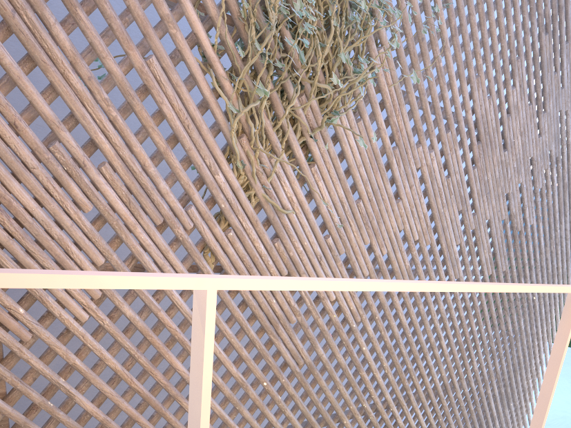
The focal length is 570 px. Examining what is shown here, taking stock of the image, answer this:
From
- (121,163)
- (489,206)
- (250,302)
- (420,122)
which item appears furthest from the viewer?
(489,206)

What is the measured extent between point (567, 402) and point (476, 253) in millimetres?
4787

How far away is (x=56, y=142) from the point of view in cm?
172

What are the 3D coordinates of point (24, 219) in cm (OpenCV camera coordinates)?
(-70, 2, 165)

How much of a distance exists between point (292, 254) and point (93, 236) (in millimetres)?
856

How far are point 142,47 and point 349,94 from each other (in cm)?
89

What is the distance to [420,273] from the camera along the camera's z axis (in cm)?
313

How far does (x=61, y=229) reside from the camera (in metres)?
1.79

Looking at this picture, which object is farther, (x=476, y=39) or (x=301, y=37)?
(x=476, y=39)

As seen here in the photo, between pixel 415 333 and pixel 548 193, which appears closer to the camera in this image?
pixel 415 333

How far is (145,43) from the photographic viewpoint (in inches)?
78.1

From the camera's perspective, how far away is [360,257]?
2728mm

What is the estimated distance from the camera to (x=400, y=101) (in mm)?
2817

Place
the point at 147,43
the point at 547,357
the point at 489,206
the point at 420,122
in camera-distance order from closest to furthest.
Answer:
1. the point at 147,43
2. the point at 420,122
3. the point at 489,206
4. the point at 547,357

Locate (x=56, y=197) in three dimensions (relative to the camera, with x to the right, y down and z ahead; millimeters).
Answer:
(-628, -36, 1721)

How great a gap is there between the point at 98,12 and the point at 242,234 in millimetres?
1674

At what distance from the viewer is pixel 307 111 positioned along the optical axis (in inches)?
94.6

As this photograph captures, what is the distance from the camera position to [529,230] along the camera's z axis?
4.04 meters

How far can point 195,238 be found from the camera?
147 inches

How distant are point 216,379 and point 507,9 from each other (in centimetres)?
240

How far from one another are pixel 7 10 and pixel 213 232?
80 cm

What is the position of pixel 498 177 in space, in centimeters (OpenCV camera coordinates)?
(123, -20, 358)
